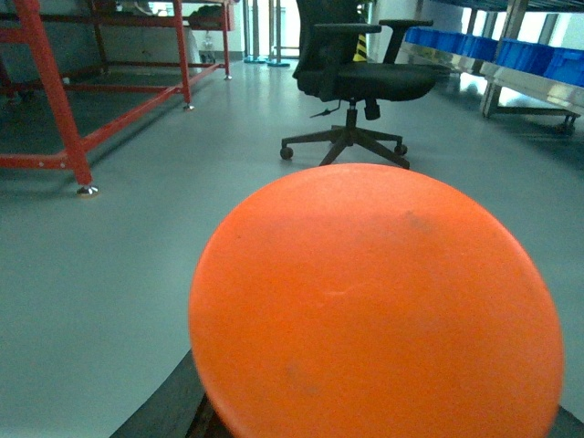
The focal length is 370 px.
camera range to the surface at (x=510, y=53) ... 211.5 centimeters
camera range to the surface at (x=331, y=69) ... 133.7 centimeters
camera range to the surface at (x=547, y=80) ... 179.6 centimeters
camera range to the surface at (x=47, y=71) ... 115.6 centimeters
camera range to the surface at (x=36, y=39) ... 110.1 centimeters
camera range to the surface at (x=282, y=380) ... 6.1 centimeters
